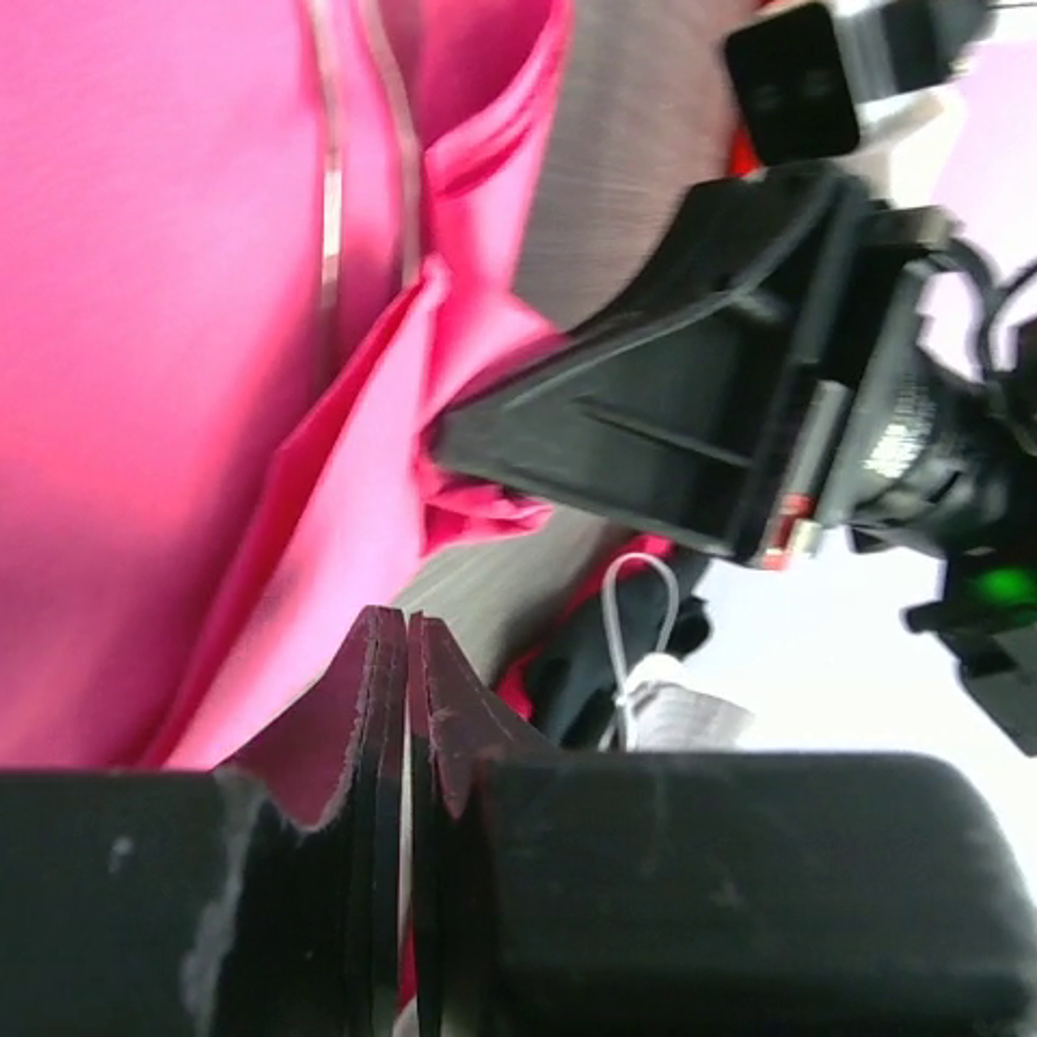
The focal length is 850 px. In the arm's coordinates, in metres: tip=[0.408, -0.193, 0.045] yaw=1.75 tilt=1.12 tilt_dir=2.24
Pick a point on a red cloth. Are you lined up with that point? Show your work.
Red cloth: at (57, 517)
Where the gripper would land if lowered vertically: (286, 592)
Gap right in the picture ≈ -0.040 m
Gap up in the picture ≈ 0.031 m
Picture right, in the arm's axes = (cos(yaw), sin(yaw)) = (cos(1.75), sin(1.75)) = (-0.178, 0.984)
Picture up, in the arm's axes = (-sin(yaw), cos(yaw)) = (-0.984, -0.178)
Move = gap right × picture right + gap up × picture up = -0.040 × (-0.178, 0.984) + 0.031 × (-0.984, -0.178) = (-0.023, -0.045) m
Target = tip + move = (0.408, -0.193) + (-0.023, -0.045) = (0.385, -0.238) m
Distance to move = √((-0.023)² + (-0.045)²) = 0.051 m
Lined up (within 0.02 m)? 0.051 ≥ 0.02, so no
